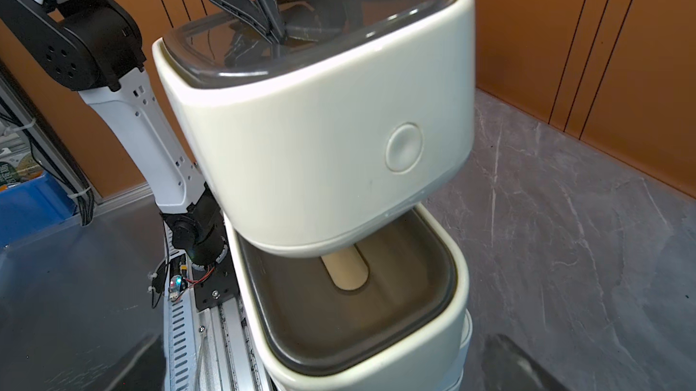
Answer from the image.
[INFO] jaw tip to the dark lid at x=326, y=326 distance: 6.8 cm
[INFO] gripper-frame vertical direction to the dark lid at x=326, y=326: down
